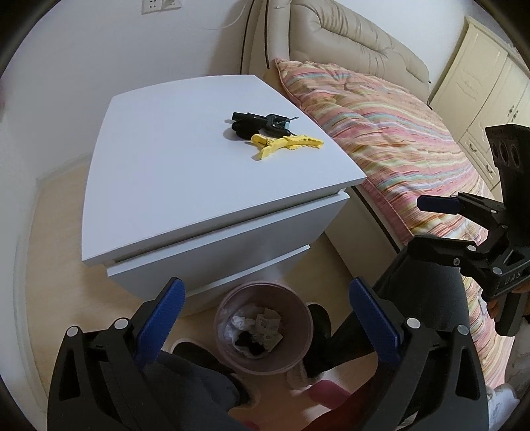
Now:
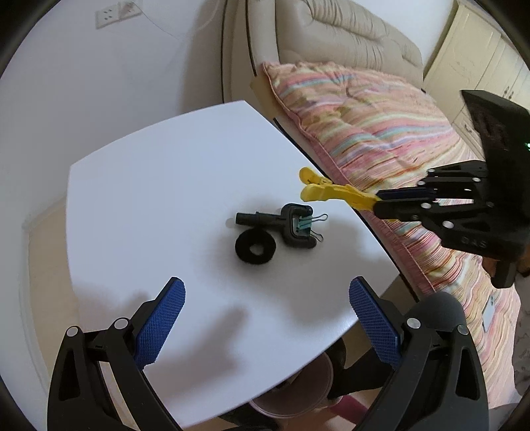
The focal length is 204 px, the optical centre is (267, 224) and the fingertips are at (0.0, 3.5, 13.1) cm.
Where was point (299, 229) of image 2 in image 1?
[278, 125]
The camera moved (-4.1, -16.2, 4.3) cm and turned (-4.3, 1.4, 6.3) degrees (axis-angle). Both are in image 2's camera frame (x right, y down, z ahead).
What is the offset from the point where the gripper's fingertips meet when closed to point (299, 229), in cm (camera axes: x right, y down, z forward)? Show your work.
In image 1: (278, 125)
Lens distortion: too large to triangulate
Depth ≈ 20.4 cm
Right of the camera = (x - centre x) · depth / focal length = (299 - 267) · 20.4 / 204 = 3.2 cm
Down from the camera = (y - centre y) · depth / focal length = (229 - 224) · 20.4 / 204 = 0.5 cm
From the fingertips = (right, down, depth) - fingertips = (3.2, 0.5, 20.4) - (0.0, 3.5, 13.1) = (3.2, -3.0, 7.3) cm
Would the fingertips close on that exact spot? no
